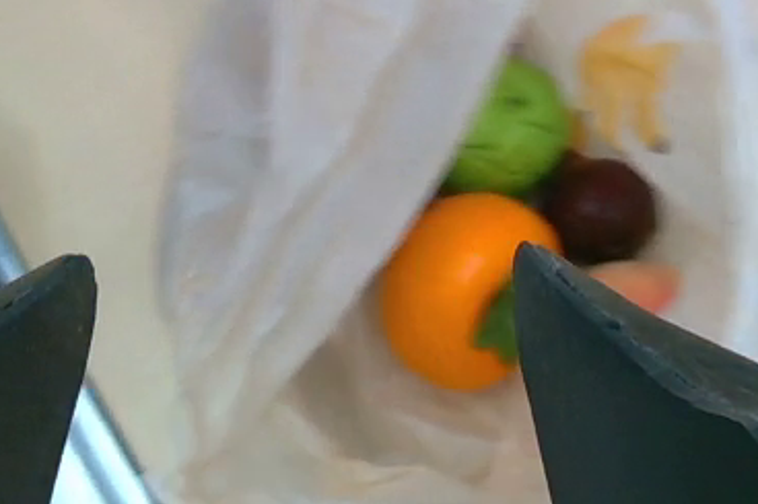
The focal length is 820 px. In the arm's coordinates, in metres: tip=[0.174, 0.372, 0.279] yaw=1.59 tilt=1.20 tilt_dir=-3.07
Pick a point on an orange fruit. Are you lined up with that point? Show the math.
Orange fruit: pixel (460, 286)
Spot straight below the gripper: (388, 373)
Error right in the image ~ 0.034 m
Error up in the image ~ 0.027 m
Image right, in the arm's axes = (cos(yaw), sin(yaw)) = (cos(1.59), sin(1.59)) = (-0.019, 1.000)
Image up, in the arm's axes = (-sin(yaw), cos(yaw)) = (-1.000, -0.019)
Move = error right * image right + error up * image up = 0.034 * (-0.019, 1.000) + 0.027 * (-1.000, -0.019) = (-0.028, 0.033) m
Goal = tip + move = (0.174, 0.372) + (-0.028, 0.033) = (0.146, 0.405) m
Length of the move = sqrt((-0.028)**2 + 0.033**2) = 0.043 m
Lined up (within 0.02 m)? 0.043 >= 0.02, so no
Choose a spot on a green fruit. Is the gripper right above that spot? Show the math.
Green fruit: pixel (511, 132)
Spot straight below the gripper: (388, 373)
Error right in the image ~ 0.059 m
Error up in the image ~ 0.093 m
Image right, in the arm's axes = (cos(yaw), sin(yaw)) = (cos(1.59), sin(1.59)) = (-0.019, 1.000)
Image up, in the arm's axes = (-sin(yaw), cos(yaw)) = (-1.000, -0.019)
Move = error right * image right + error up * image up = 0.059 * (-0.019, 1.000) + 0.093 * (-1.000, -0.019) = (-0.094, 0.057) m
Goal = tip + move = (0.174, 0.372) + (-0.094, 0.057) = (0.080, 0.429) m
Length of the move = sqrt((-0.094)**2 + 0.057**2) = 0.110 m
Lined up (within 0.02 m)? 0.110 >= 0.02, so no
